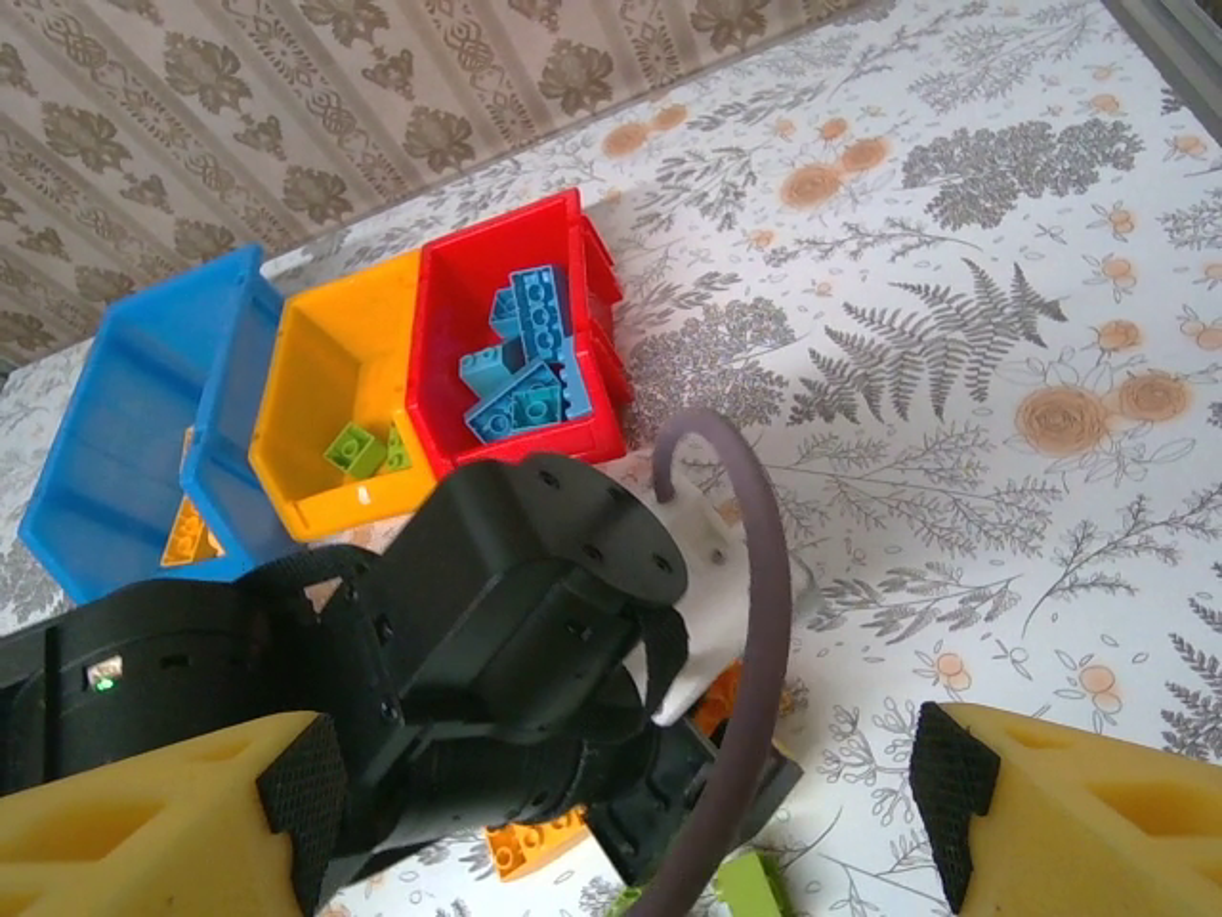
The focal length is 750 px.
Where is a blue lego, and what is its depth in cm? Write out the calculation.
Position in the image: (541, 285)
Edge pixels: (535, 268), (551, 358)
Span in the image = √((551 − 535)² + (358 − 268)²) = 91 px
Real span ≈ 6.0 cm
Distance = focal length × real span ÷ span in the image = 750 × 6.0 ÷ 91 = 49.5 cm
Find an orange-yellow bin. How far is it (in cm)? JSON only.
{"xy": [337, 373], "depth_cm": 57.5}
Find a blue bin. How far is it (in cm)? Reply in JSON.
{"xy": [180, 354], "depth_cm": 61.8}
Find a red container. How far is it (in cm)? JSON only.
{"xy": [468, 266], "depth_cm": 52.5}
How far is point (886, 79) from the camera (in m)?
0.54
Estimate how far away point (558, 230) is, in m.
0.50
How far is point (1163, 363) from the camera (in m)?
0.37
